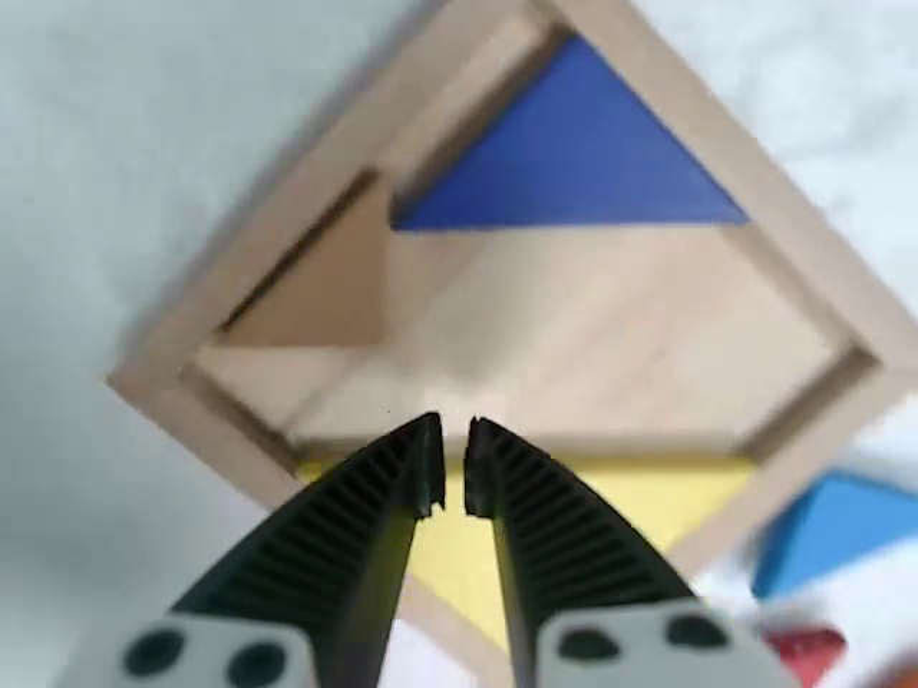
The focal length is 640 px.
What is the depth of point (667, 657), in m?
0.070
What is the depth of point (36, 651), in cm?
14.8
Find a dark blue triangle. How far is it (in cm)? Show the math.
Pixel: (573, 151)
Opposite edges: (566, 38), (570, 225)
Span in the image = √((570 − 566)² + (225 − 38)²) = 187 px
Real span ≈ 3.3 cm
Distance = focal length × real span ÷ span in the image = 640 × 3.3 ÷ 187 = 11.3 cm
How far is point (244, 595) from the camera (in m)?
0.082
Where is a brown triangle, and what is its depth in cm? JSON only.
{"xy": [323, 288], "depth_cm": 12.6}
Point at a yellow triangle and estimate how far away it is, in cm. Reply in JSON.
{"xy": [676, 496], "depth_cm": 13.9}
